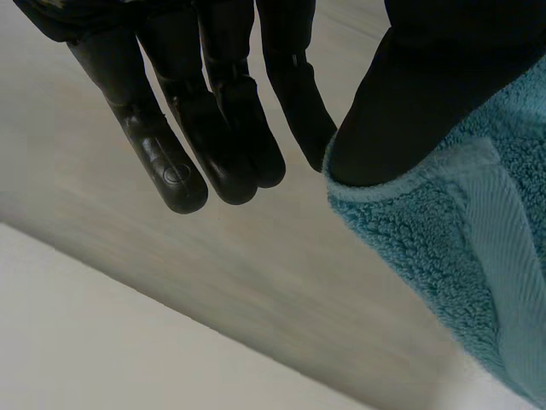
So how far is the point at (150,237) from the point at (44,252), in cm? No need to be exact. Digits only.
18
Could you work out the distance between the point at (61,270) and the point at (270,114), in cm? No need to be exact. Digits only.
45
What's the camera depth reading for the point at (44,252), in cm? No need to be exact. Digits only.
57
Not the pixel distance, the real one: how far is the point at (322,348) from the point at (109,131), in cm? No need to be exact. Digits only.
53
Checking: how far is the point at (61,270) from my camera right now, in cm? No need to be exact. Digits only.
57
